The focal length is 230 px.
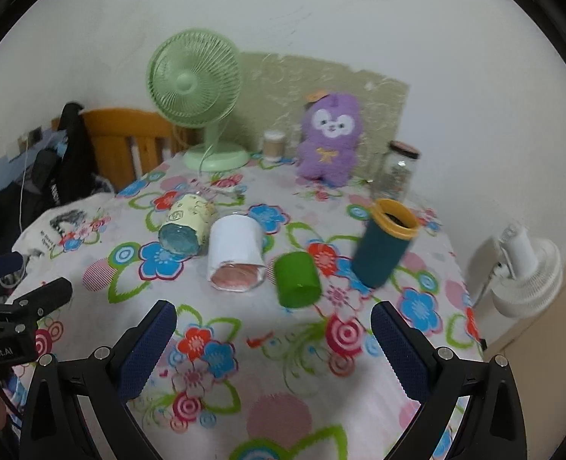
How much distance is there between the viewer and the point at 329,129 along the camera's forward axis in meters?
0.47

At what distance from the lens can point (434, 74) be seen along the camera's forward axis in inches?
15.08

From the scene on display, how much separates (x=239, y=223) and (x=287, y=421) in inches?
8.47

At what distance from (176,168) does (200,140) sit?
0.19 m

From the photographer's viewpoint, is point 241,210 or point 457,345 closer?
point 457,345

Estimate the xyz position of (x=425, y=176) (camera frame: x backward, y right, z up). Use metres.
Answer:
(-0.542, 0.392, 0.149)

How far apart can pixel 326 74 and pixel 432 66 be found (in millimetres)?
275

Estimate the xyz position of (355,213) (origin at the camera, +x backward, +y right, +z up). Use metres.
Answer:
(-0.446, 0.142, 0.033)

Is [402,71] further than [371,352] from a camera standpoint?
Yes

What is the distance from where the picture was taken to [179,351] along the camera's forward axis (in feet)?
0.65

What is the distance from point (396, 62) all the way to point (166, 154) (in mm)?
743

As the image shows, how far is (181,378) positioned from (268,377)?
0.09 meters

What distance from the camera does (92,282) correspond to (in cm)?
23.4

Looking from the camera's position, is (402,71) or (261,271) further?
(402,71)

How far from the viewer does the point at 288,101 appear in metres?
0.53

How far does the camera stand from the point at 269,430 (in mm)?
150

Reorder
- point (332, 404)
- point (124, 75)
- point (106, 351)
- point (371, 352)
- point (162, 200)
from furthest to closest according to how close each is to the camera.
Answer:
point (124, 75) > point (162, 200) > point (371, 352) > point (332, 404) > point (106, 351)

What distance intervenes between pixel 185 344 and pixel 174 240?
0.444 feet

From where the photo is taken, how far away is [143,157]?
69.1cm

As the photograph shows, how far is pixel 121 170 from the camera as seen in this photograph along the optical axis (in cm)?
75.4

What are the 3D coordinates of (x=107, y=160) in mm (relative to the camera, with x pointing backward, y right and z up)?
(-737, -726, 296)

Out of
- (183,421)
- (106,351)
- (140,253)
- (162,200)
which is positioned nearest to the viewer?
(106,351)

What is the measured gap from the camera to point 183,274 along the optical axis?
27.8cm
